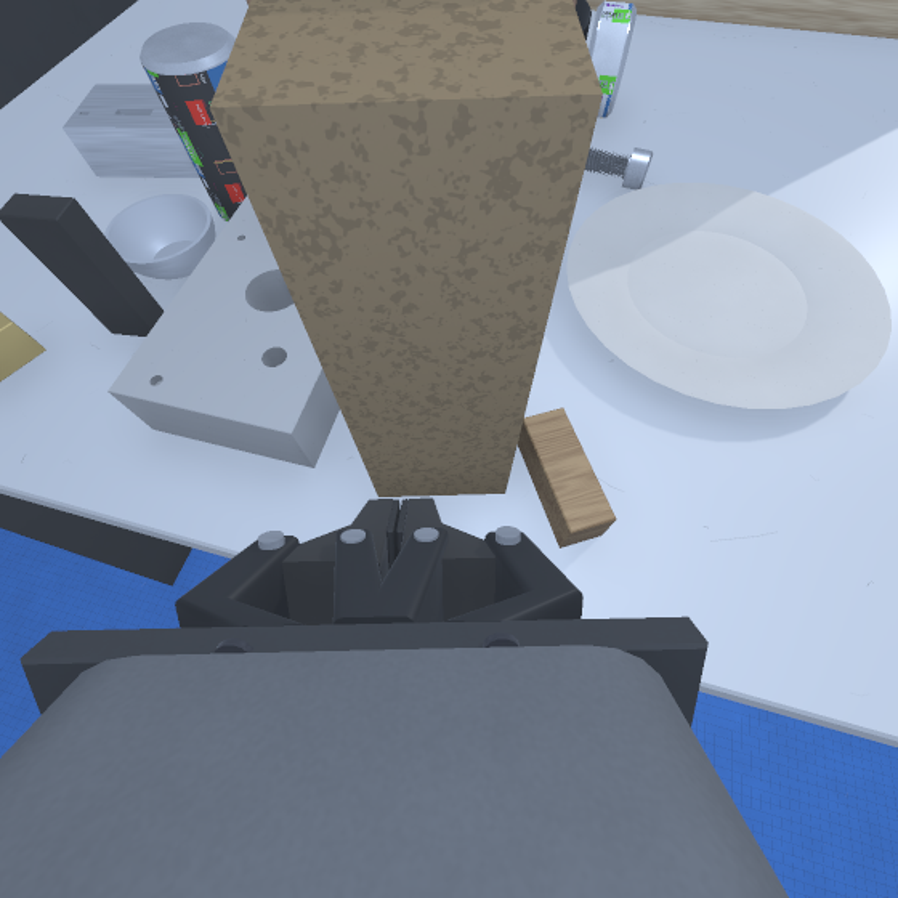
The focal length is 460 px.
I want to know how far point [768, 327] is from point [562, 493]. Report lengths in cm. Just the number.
23
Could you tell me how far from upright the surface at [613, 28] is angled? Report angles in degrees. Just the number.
57
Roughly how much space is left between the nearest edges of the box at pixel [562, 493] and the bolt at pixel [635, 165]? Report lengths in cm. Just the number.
26
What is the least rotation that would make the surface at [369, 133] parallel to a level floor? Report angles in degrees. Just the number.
90
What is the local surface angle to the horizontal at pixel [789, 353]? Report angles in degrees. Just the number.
18
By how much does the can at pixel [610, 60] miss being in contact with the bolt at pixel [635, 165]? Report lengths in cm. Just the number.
6
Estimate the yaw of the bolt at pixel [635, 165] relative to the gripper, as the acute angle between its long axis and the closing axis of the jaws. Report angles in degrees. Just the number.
23
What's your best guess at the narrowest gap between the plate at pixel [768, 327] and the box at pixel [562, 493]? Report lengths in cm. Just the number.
7
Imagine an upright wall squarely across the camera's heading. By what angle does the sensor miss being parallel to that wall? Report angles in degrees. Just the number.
63
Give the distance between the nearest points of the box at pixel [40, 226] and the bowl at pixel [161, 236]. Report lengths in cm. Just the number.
2
